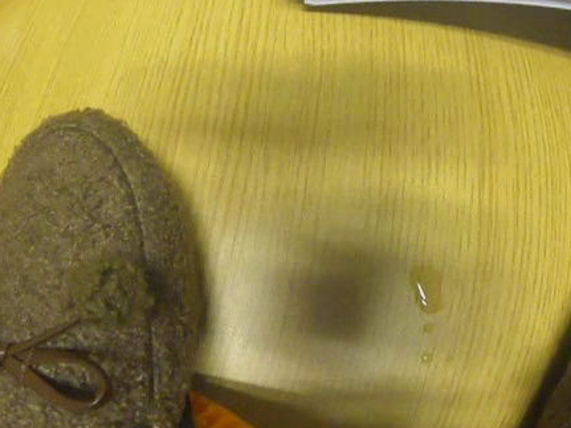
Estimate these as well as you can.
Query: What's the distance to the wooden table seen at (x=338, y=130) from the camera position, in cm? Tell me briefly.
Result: Roughly 18.9 cm.
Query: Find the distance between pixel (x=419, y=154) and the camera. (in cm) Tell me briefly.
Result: Depth: 18.6 cm.
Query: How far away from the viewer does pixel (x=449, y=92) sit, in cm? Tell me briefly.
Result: Looks like 19.4 cm.
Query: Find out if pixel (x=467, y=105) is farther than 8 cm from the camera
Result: Yes
